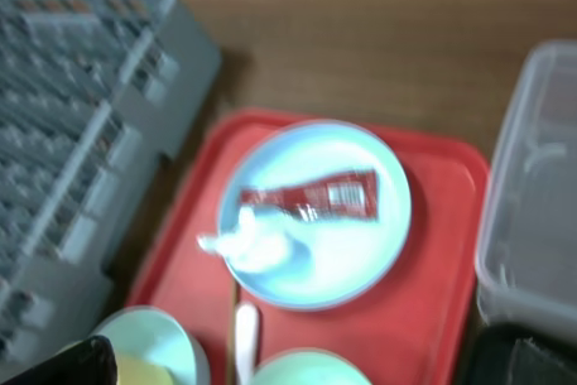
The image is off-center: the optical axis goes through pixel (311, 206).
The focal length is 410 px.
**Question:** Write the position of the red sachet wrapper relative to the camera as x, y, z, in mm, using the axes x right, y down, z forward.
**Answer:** [25, -10, 383]

